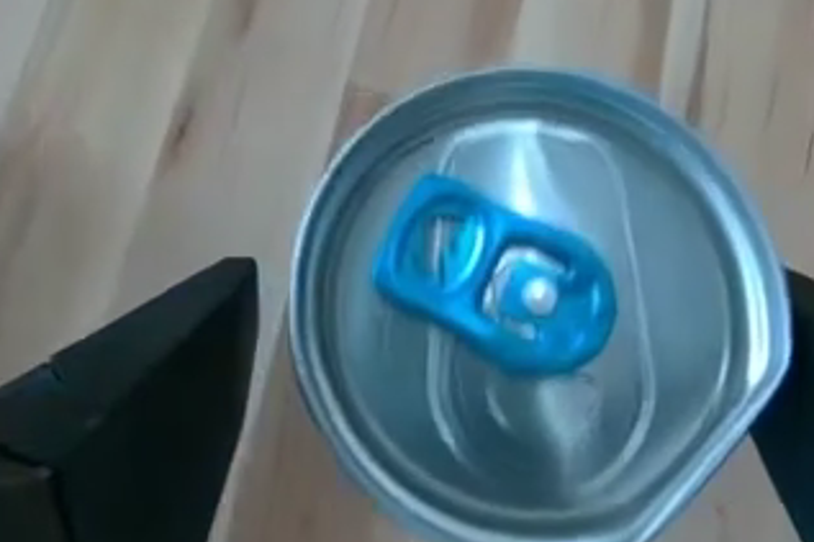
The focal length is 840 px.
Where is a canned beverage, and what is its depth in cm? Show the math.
Location: (543, 322)
Edge pixels: (355, 137), (702, 484)
Apparent span = sqrt((702 - 355)^2 + (484 - 137)^2) = 491 px
True span ≈ 5.0 cm
Distance from the camera = focal length * true span / apparent span = 840 * 5.0 / 491 = 8.6 cm
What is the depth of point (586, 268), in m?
0.090
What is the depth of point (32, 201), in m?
0.220
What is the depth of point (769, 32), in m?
0.250
